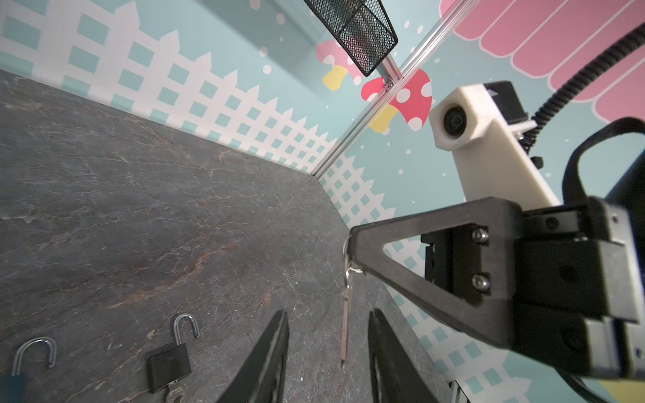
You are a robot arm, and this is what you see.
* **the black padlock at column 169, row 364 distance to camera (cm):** 22
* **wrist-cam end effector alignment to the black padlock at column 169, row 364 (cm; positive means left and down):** (+15, +15)
